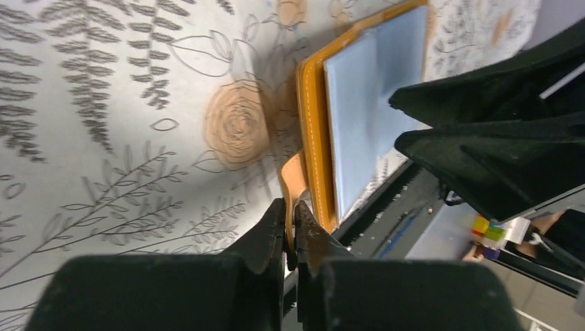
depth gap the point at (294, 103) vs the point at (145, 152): 4.7 cm
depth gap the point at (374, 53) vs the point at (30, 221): 8.1 cm
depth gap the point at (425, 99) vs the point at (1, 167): 11.4 cm
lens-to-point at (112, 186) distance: 10.1 cm
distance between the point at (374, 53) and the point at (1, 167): 16.7 cm
